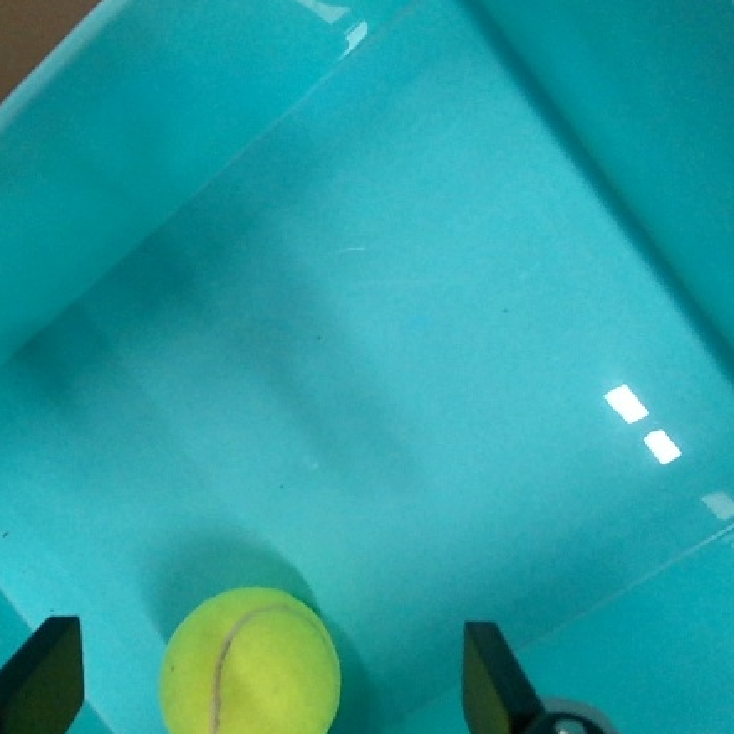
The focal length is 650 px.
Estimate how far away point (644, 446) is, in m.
0.230
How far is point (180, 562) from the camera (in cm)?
26.9
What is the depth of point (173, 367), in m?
0.255
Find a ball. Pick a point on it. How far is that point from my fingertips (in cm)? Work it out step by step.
Where the fingertips would meet: pixel (278, 635), depth: about 16.4 cm
Ball: pixel (252, 682), depth: about 21.6 cm
Ahead = object depth - fingertip depth = 21.6 - 16.4 = 5.2 cm
Right of the fingertips: about -1.2 cm
Down from the fingertips: about 3.5 cm
Total distance = sqrt(ahead^2 + right^2 + down^2) = sqrt(5.2^2 + (-1.2)^2 + 3.5^2) = 6.4 cm
